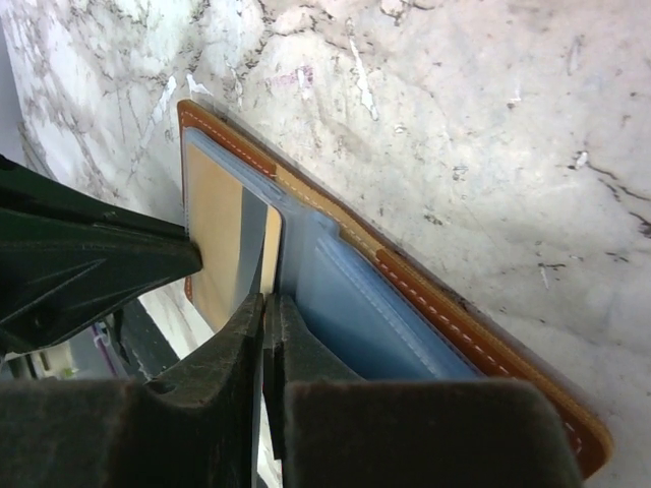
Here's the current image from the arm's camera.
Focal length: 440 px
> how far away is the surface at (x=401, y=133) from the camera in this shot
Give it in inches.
I'd estimate 3.9in.
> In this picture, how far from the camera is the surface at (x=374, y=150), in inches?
Maybe 4.2in.
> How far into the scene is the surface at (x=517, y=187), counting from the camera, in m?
0.083m, roughly.
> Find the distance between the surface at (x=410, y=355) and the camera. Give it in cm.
10.2cm, roughly.
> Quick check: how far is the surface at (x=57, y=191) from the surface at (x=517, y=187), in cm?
About 15.9cm.
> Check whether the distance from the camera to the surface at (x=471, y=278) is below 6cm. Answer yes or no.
No.
